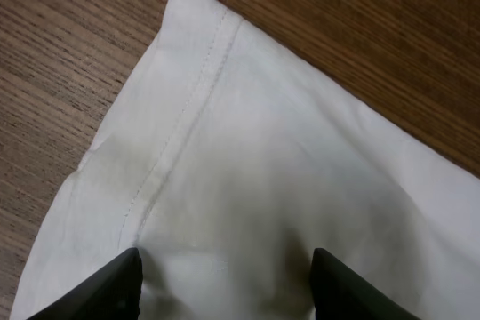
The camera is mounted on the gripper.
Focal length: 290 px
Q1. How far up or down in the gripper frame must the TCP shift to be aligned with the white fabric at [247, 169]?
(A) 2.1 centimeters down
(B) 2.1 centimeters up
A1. (B) 2.1 centimeters up

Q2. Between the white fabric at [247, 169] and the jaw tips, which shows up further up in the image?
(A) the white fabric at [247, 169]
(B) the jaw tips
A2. (A) the white fabric at [247, 169]

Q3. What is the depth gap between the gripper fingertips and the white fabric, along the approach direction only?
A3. 2.7 centimeters

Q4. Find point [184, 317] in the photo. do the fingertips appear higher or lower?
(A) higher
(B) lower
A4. (A) higher

